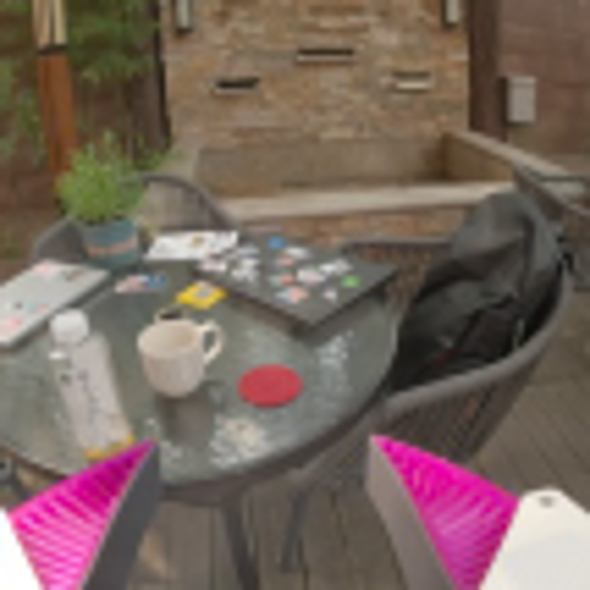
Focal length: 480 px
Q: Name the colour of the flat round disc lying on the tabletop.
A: Red
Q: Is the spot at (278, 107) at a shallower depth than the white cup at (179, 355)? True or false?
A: false
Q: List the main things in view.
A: A round glass table, a mug, a clear bottle, a potted plant, a red disc, sticker-covered laptops, chairs, a black bag and a stone wall are in view.
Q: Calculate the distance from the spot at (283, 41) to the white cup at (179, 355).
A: 11.4 feet
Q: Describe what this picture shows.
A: A gripper with bright pink inner surfaces faces a round glass patio table holding a mug, a bottle, a plant and laptops, with a black bag on a chair and a stone wall behind.
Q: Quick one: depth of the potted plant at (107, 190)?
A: 3.4 feet
